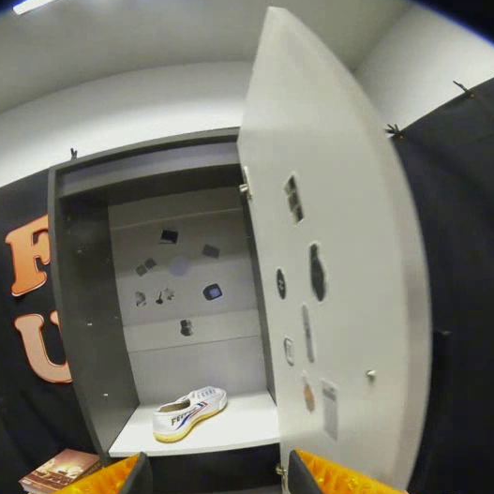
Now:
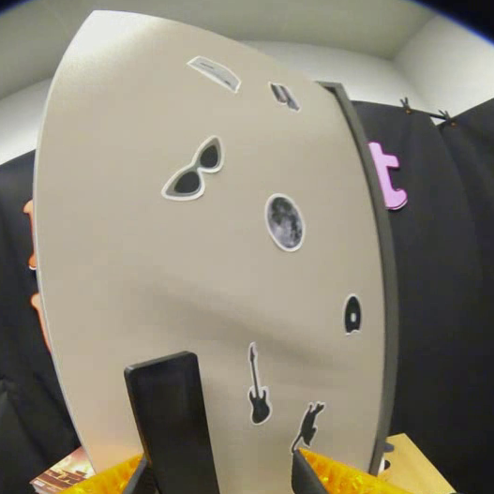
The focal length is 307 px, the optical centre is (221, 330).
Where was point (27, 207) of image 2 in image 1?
[9, 237]
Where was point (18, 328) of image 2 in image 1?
[4, 348]
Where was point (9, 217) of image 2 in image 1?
out of view
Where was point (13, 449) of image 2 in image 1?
[2, 455]
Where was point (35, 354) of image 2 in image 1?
[19, 370]
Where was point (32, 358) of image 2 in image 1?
[17, 374]
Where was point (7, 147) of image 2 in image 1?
out of view
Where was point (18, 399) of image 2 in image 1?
[5, 411]
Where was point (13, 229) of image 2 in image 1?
out of view
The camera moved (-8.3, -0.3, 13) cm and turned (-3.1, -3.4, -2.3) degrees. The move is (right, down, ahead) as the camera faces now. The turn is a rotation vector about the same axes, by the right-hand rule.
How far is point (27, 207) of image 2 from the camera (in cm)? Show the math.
In image 1: (9, 237)
Lens distortion: too large to triangulate
Estimated depth: about 90.0 cm
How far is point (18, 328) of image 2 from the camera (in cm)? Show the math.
In image 1: (4, 348)
Lens distortion: too large to triangulate
Estimated depth: about 96.8 cm
